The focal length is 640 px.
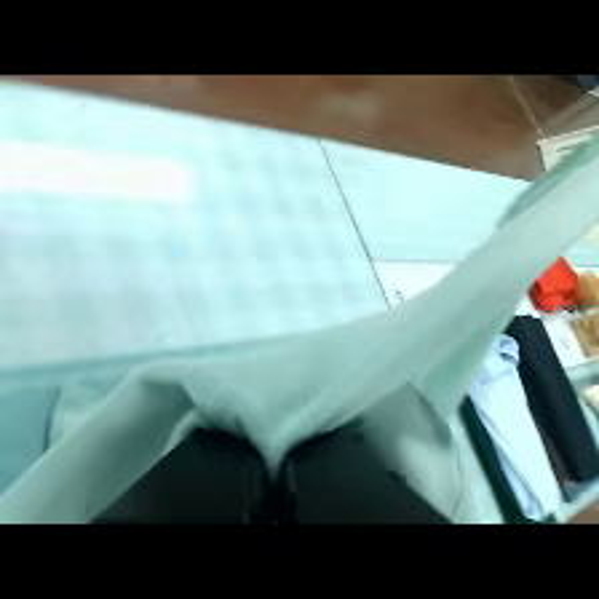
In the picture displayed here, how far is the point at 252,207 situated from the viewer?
37.35 inches

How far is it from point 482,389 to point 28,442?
0.744 m

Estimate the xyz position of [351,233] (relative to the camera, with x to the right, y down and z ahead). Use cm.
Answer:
(12.2, -12.8, 108.6)

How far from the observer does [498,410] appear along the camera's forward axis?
3.490 feet

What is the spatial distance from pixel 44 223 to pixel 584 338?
1227 millimetres

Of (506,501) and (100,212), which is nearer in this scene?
(100,212)

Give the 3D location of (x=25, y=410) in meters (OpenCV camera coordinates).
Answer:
(-0.236, 0.094, 0.597)

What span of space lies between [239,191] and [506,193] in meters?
0.930

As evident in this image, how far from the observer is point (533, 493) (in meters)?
1.025

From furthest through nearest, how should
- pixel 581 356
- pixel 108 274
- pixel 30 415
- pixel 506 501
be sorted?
pixel 581 356, pixel 506 501, pixel 108 274, pixel 30 415

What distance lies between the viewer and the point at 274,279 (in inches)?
35.75

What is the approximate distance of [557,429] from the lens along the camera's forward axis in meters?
1.141

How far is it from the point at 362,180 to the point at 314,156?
120mm

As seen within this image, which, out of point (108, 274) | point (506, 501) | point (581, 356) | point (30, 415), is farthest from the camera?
point (581, 356)

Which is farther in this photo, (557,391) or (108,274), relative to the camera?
(557,391)

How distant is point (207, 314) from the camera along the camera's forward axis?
0.798m

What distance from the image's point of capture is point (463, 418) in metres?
1.065

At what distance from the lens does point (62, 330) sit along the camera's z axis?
65.9 centimetres

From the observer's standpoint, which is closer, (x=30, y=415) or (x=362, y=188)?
(x=30, y=415)

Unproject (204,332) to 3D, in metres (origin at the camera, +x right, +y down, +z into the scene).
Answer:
(-0.091, 0.028, 0.781)

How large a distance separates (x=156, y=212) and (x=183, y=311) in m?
0.141

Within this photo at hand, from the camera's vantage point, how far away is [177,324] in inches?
29.94

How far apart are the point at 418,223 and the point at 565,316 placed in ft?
1.551
